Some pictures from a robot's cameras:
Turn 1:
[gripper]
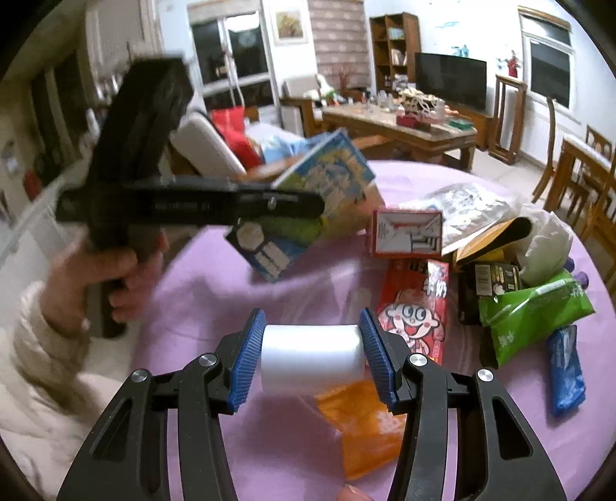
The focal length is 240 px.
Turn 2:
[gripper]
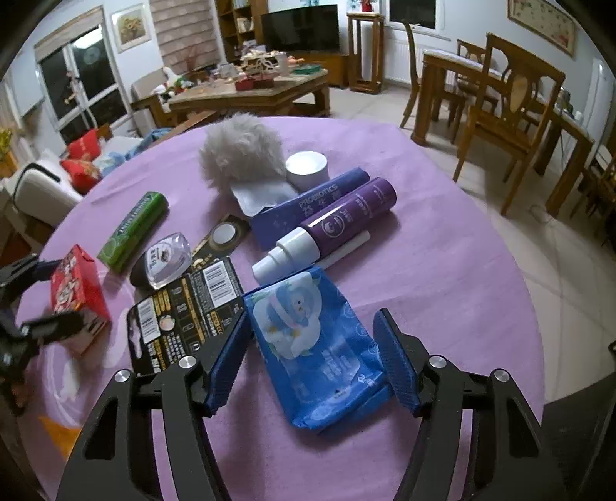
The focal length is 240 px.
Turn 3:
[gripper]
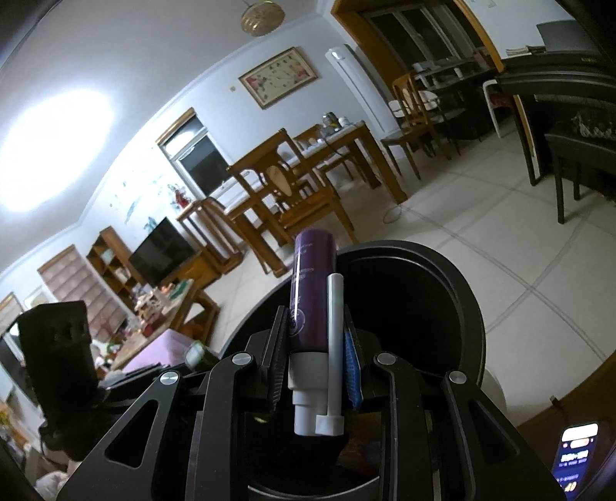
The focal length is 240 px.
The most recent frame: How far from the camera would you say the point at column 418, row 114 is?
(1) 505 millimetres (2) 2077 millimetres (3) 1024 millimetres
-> 2
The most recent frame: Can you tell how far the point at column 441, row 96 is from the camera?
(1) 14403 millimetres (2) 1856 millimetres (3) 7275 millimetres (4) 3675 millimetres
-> 2
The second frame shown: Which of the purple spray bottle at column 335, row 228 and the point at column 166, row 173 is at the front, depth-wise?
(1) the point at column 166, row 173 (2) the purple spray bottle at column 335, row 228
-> 2
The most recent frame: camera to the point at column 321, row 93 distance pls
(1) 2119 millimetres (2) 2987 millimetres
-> 2
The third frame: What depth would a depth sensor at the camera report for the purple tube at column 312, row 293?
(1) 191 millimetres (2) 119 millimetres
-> 2
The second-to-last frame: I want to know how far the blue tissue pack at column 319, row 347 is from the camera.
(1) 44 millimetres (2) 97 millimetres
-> 2
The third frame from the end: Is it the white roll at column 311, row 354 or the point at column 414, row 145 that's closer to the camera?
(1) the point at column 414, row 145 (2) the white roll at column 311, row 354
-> 2
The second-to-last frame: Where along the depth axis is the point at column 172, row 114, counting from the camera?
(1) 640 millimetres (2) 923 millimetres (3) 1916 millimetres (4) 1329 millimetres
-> 3
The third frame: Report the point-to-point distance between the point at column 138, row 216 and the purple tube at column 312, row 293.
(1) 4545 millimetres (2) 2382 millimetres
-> 1
